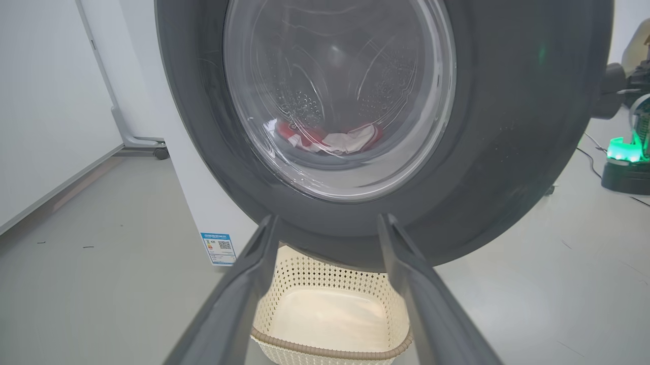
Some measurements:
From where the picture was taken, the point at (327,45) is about 33.4 centimeters away.
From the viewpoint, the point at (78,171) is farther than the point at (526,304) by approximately 19.5 centimeters.
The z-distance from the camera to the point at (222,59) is 29.5 centimeters.
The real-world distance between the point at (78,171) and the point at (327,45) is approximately 99.7 centimeters.
